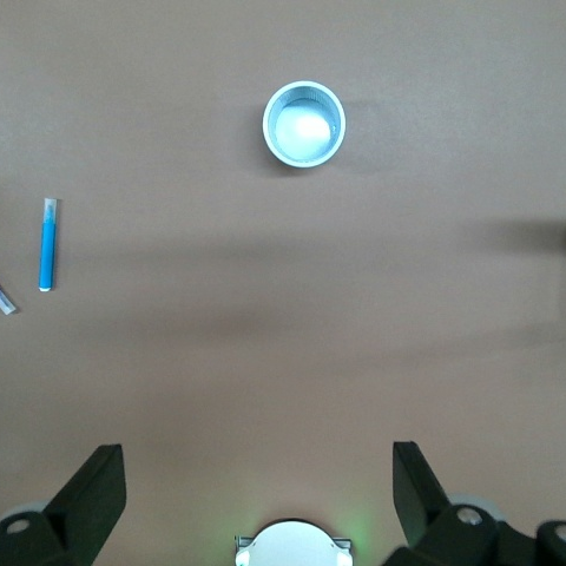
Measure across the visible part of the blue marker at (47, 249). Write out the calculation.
Actual size ≈ 12.9 cm
Opposite edges: (45, 290), (51, 198)
Size in the image = √((51 - 45)² + (290 - 198)²) = 92 px
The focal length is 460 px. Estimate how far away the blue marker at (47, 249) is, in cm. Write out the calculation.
Depth = focal length × actual size / size in the image = 460 × 12.9 / 92 = 64.5 cm
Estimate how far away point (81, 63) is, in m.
0.576
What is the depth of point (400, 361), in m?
0.657
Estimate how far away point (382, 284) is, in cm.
63.1
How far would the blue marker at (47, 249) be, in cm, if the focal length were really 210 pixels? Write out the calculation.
Depth = focal length × actual size / size in the image = 210 × 12.9 / 92 = 29.4 cm
